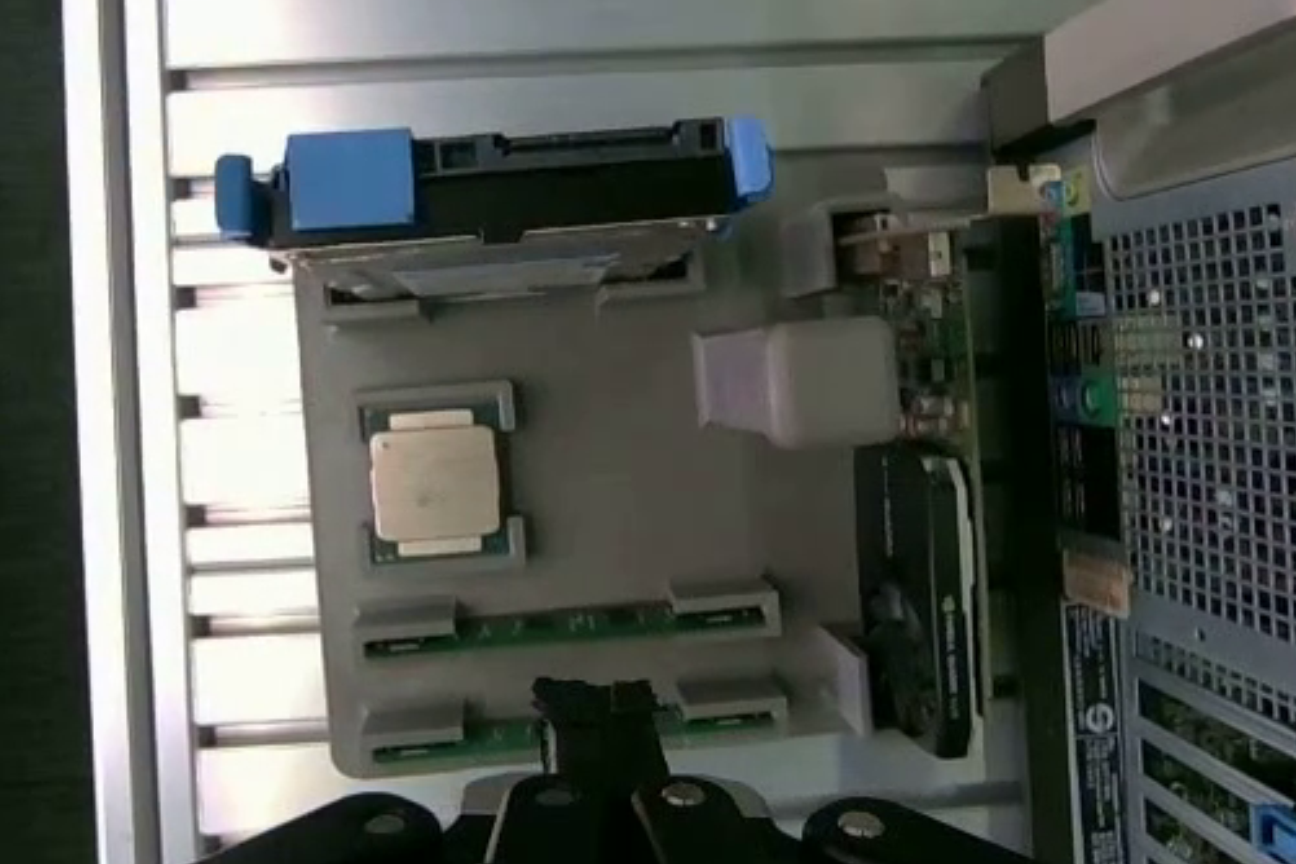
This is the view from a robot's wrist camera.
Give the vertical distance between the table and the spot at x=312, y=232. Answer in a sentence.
Relative to the table, the height of the spot at x=312, y=232 is 0.156 meters.
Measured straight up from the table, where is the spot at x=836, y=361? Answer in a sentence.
Relative to the table, the height of the spot at x=836, y=361 is 0.143 meters.
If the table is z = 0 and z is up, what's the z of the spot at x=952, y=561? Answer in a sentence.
Measured up from the table, the spot at x=952, y=561 is at 0.076 meters.
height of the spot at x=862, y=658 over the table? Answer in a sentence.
Measured up from the table, the spot at x=862, y=658 is at 0.037 meters.
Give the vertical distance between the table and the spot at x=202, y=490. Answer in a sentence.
The spot at x=202, y=490 is 0.000 meters above the table.
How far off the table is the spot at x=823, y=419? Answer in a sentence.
Relative to the table, the height of the spot at x=823, y=419 is 0.142 meters.
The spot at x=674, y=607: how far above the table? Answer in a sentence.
Measured up from the table, the spot at x=674, y=607 is at 0.020 meters.
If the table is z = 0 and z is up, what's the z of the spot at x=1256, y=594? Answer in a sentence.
Relative to the table, the height of the spot at x=1256, y=594 is 0.110 meters.
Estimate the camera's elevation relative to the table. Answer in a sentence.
The camera is 0.372 meters above the table.
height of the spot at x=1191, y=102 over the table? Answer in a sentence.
Relative to the table, the height of the spot at x=1191, y=102 is 0.088 meters.
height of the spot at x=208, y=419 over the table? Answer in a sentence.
Relative to the table, the height of the spot at x=208, y=419 is 0.000 meters.
